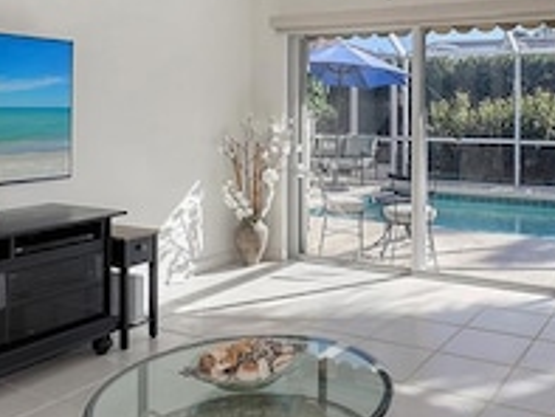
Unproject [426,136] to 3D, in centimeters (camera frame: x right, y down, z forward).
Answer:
(120, -58, 525)

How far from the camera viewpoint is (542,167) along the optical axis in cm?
485

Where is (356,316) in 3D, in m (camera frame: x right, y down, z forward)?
(0.53, 0.64, 4.36)

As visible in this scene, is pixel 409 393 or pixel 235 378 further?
pixel 409 393

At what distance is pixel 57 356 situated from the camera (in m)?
3.85

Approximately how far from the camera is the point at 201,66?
5.34 metres

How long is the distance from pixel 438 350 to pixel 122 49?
111 inches

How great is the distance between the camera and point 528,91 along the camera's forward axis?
4790mm

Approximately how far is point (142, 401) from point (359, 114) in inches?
148

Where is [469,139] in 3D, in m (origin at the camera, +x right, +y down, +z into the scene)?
(1.52, -0.55, 5.15)

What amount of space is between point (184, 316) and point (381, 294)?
1339 mm

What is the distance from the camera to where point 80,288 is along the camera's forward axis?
3.81m

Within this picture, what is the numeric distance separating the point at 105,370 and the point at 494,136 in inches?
123

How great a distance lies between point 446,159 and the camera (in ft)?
17.3

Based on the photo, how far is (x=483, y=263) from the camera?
5.23 meters

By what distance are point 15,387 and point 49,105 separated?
1.57 m

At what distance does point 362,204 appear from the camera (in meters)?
5.79

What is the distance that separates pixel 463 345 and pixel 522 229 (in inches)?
76.2

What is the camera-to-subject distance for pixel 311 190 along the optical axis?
596 cm
